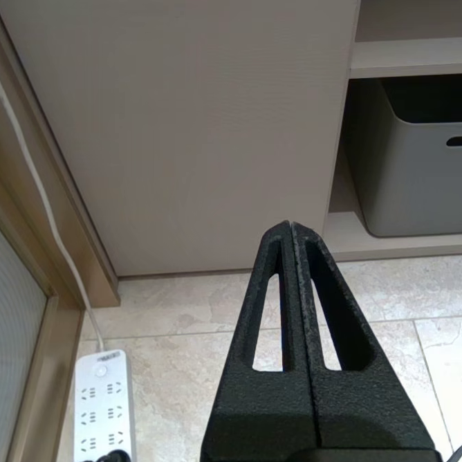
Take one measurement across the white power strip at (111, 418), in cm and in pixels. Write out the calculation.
Real size ≈ 9.7 cm
Edge pixels: (74, 421), (133, 417)
Apparent size = √((133 − 74)² + (421 − 417)²) = 59 px
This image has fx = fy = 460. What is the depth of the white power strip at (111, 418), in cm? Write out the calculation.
Depth = focal length × real size / apparent size = 460 × 9.7 / 59 = 75.6 cm
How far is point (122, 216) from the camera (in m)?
0.78
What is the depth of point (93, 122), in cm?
62.4
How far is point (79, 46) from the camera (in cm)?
53.8
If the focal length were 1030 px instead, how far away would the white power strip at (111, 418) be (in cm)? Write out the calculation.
Depth = focal length × real size / apparent size = 1030 × 9.7 / 59 = 169.3 cm
